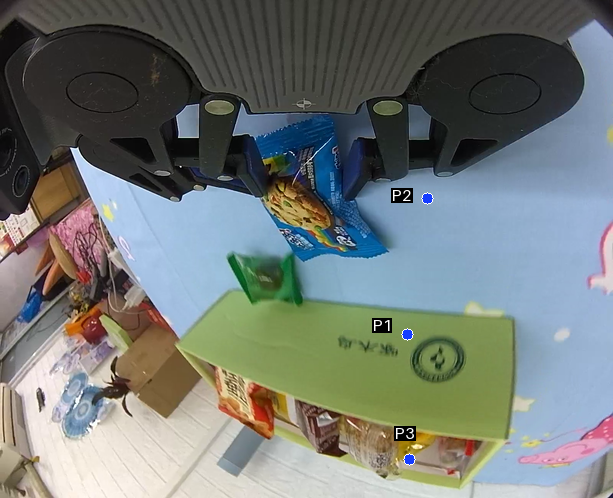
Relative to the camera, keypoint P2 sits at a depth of 14.7cm.
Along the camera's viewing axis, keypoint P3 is 22.2cm out.
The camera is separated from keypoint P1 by 18.2cm.
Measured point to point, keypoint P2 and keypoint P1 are 9.3cm apart.
